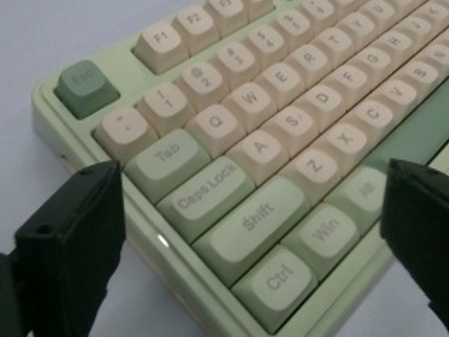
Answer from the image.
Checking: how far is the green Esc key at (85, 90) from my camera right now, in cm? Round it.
~14 centimetres.
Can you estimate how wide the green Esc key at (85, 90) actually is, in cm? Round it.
~2 centimetres.
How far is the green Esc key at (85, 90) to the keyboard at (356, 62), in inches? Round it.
~5 inches.
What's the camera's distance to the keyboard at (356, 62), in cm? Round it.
~17 centimetres.
